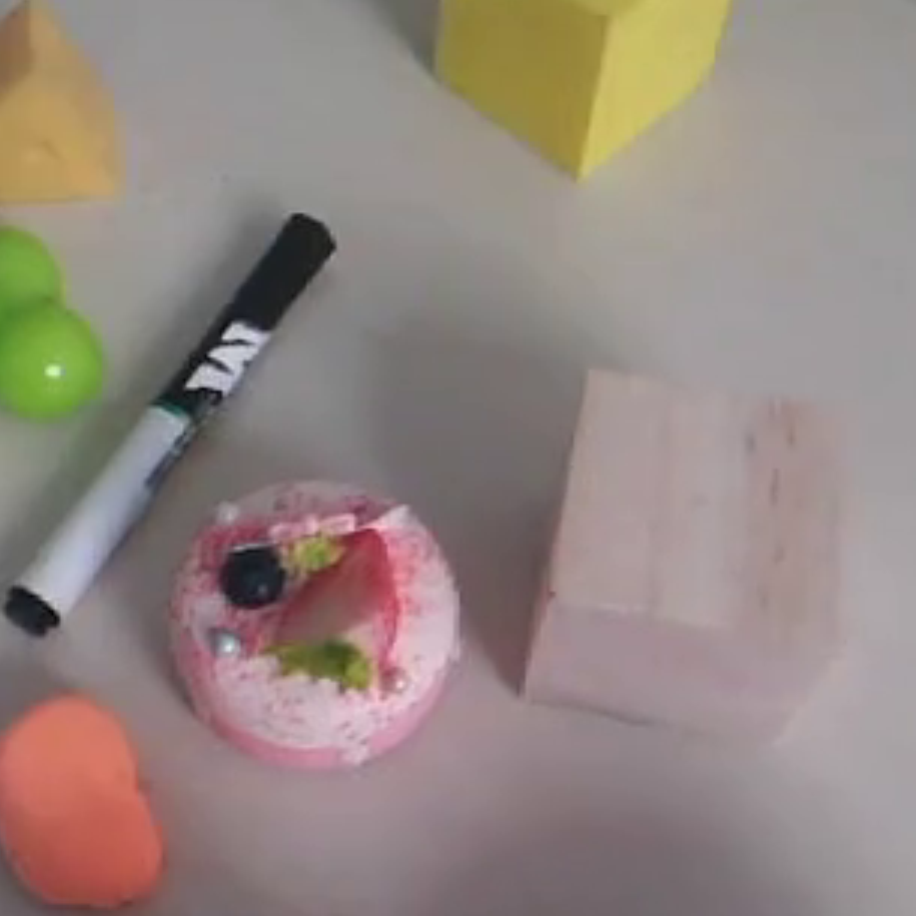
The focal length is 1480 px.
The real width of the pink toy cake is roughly 6.6 cm.
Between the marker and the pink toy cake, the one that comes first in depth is the pink toy cake.
